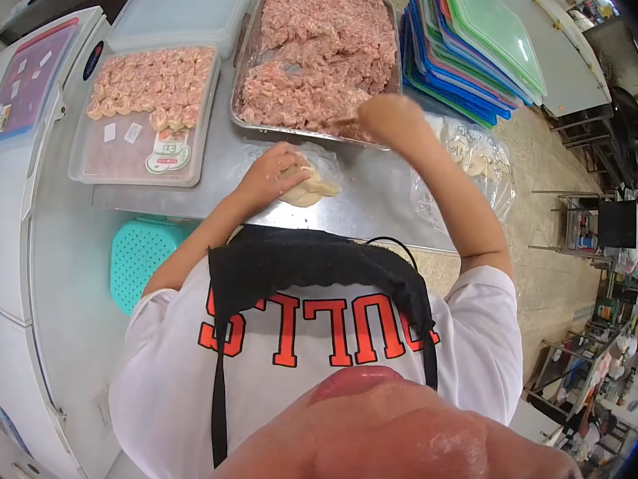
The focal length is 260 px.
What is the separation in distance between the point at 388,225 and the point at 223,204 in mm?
344

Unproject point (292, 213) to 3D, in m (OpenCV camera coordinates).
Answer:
(-0.053, -0.052, 0.511)

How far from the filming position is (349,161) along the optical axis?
0.528 meters

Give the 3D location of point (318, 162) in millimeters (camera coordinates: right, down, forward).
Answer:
(1, -155, 512)

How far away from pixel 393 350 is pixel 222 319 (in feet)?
0.496

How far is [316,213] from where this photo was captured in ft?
1.712

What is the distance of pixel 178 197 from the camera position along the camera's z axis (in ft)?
1.539

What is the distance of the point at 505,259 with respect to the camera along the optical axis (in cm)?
31.0

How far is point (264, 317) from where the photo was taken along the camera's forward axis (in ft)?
0.739

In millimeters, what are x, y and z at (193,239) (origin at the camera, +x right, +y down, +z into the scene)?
(-191, 0, 366)

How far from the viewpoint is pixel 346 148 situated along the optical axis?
20.43 inches

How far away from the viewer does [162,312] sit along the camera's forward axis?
0.237 metres

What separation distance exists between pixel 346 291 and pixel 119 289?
2.575ft

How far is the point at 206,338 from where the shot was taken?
19.8 cm

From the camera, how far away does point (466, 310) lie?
24.4 centimetres
